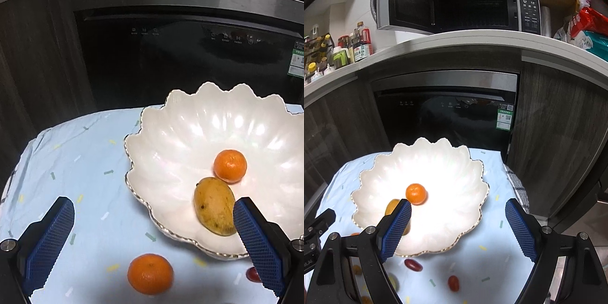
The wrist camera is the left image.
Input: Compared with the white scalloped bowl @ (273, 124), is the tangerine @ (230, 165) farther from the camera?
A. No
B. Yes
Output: A
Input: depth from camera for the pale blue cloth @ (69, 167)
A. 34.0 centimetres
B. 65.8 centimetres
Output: A
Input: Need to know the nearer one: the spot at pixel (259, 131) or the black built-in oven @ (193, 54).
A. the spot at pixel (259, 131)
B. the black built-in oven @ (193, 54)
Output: A
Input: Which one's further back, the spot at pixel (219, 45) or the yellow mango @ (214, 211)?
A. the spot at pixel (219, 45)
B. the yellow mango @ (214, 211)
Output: A
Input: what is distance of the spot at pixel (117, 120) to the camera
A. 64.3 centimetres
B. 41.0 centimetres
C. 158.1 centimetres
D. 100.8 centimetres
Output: B
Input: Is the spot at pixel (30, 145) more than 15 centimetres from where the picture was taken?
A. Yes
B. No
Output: A
